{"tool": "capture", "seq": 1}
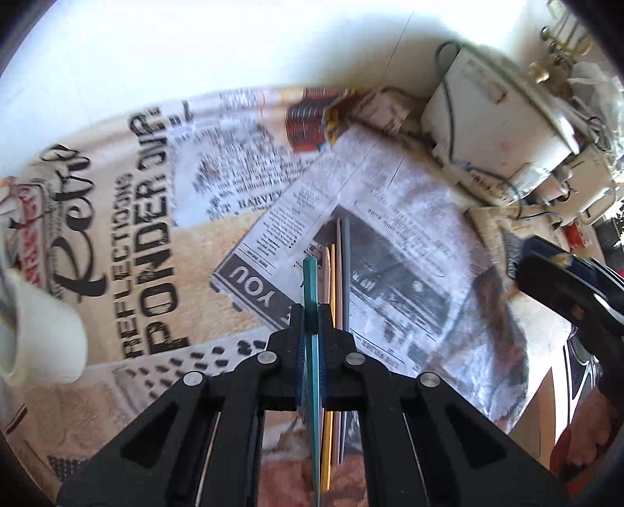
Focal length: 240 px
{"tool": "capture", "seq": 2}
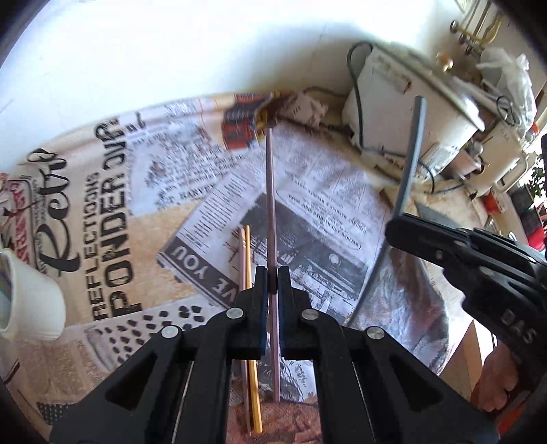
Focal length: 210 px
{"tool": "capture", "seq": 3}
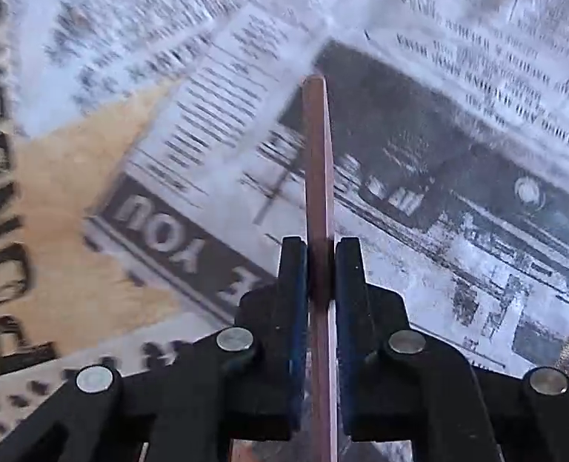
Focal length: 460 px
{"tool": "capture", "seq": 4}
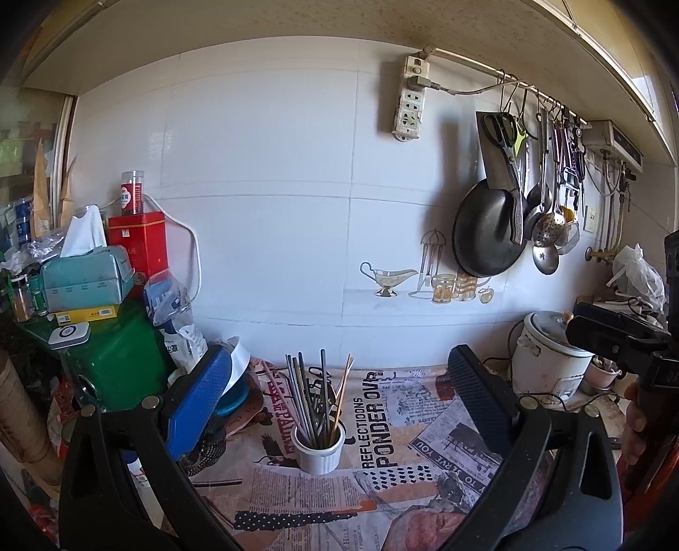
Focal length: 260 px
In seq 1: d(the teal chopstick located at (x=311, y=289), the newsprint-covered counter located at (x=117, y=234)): 213 mm
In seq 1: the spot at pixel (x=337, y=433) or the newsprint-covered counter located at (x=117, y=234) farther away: the newsprint-covered counter located at (x=117, y=234)
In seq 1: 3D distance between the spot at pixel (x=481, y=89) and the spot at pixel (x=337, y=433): 410 mm
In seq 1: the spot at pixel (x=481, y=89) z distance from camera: 196 mm
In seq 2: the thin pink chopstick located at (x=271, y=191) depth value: 156 mm
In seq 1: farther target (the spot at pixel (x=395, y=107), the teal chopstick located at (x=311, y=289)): the spot at pixel (x=395, y=107)
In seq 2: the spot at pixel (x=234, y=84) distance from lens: 289 mm
